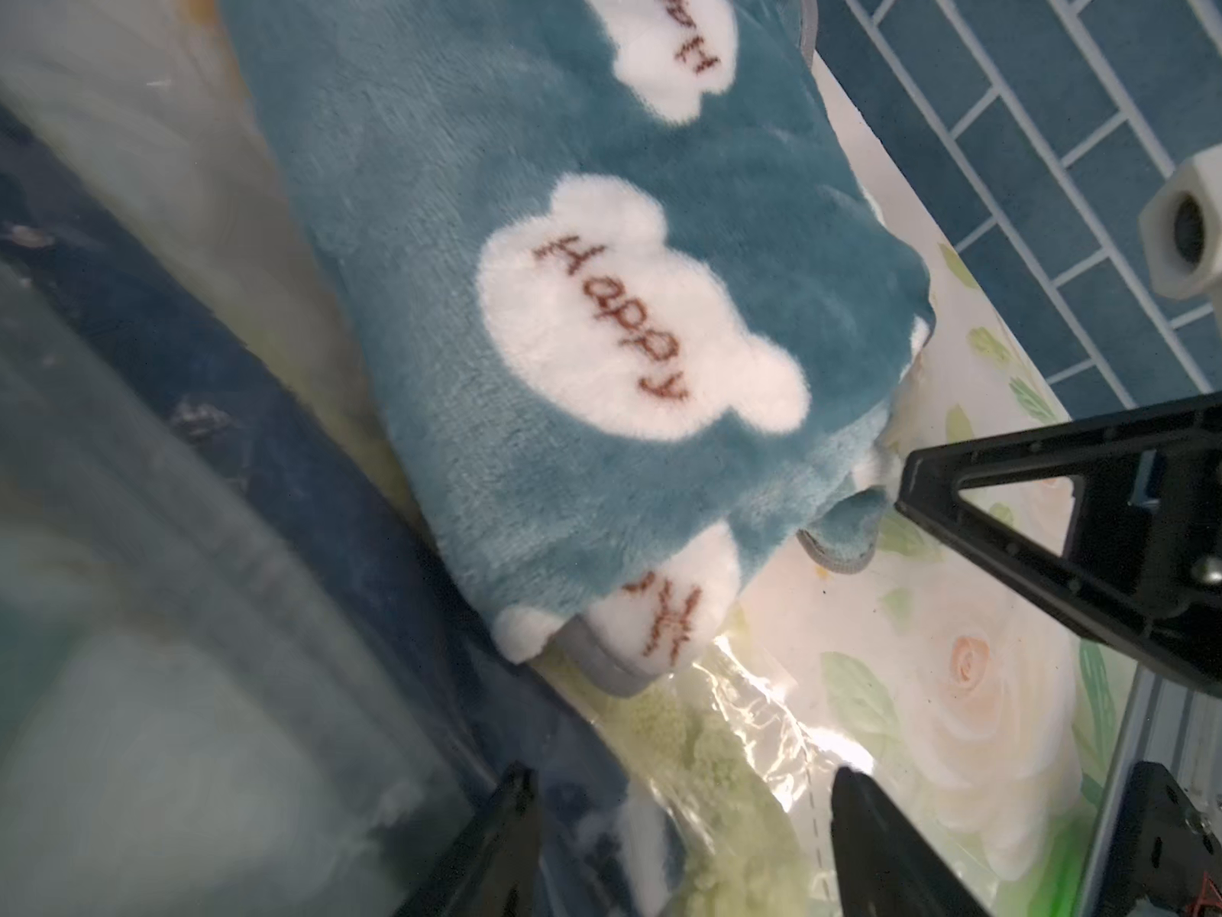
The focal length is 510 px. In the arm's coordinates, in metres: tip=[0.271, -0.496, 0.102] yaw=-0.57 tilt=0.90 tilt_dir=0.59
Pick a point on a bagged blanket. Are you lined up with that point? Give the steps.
Bagged blanket: pixel (638, 310)
Spot straight below the gripper: (609, 750)
Offset right in the image ~ -0.013 m (as if seen from straight overhead; perspective puts the point's pixel right of the landing spot)
Offset up in the image ~ 0.090 m
Image right, in the arm's axes = (cos(yaw), sin(yaw)) = (cos(-0.57), sin(-0.57)) = (0.842, -0.540)
Image up, in the arm's axes = (-sin(yaw), cos(yaw)) = (0.540, 0.842)
Move = offset right * image right + offset up * image up = -0.013 * (0.842, -0.540) + 0.090 * (0.540, 0.842) = (0.038, 0.083) m
Target = tip + move = (0.271, -0.496) + (0.038, 0.083) = (0.309, -0.413) m
Length of the move = sqrt(0.038**2 + 0.083**2) = 0.091 m
Lined up (within 0.02 m)? 0.091 >= 0.02, so no
